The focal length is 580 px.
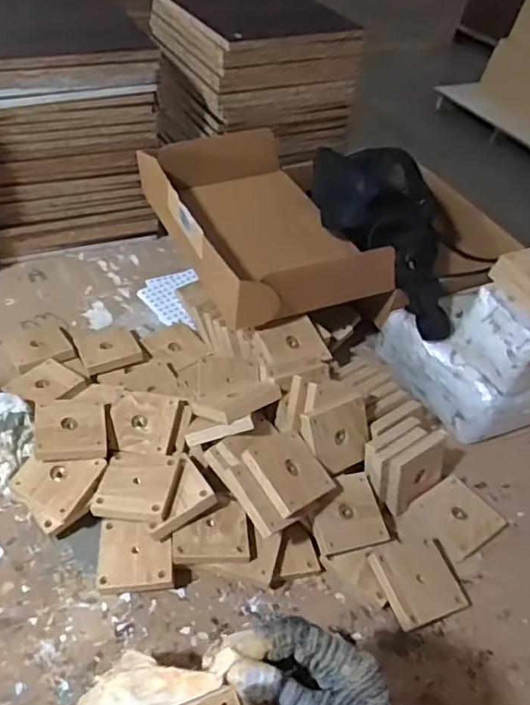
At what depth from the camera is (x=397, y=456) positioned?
701 millimetres

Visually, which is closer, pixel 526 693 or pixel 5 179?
pixel 526 693

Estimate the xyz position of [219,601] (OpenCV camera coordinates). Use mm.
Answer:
(-51, 273, 621)

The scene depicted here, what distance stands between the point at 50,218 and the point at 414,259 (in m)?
0.58

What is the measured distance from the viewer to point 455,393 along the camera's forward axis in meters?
0.83

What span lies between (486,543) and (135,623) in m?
0.43

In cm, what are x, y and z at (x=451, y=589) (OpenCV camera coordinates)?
(20.5, 26.5, 66.5)

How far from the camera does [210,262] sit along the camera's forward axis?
2.518ft

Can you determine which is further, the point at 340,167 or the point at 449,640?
the point at 340,167

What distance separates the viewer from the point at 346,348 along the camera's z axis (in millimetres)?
942

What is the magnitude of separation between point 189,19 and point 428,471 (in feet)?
2.71

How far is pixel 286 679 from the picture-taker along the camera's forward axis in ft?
1.17

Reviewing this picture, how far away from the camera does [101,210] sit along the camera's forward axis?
3.224ft

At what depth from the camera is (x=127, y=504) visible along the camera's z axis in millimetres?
610

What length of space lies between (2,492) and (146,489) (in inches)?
7.33

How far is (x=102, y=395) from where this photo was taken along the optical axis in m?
0.73

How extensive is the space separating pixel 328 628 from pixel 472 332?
0.42 m

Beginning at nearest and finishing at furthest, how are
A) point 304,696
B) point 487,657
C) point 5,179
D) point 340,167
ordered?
point 304,696 < point 487,657 < point 5,179 < point 340,167

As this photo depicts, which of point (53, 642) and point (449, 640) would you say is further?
point (449, 640)

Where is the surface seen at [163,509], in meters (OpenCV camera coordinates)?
(-0.110, 0.169, 0.609)

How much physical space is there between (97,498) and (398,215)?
594mm

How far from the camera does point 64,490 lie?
24.87 inches

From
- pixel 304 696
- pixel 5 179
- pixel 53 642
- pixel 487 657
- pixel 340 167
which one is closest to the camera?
pixel 304 696
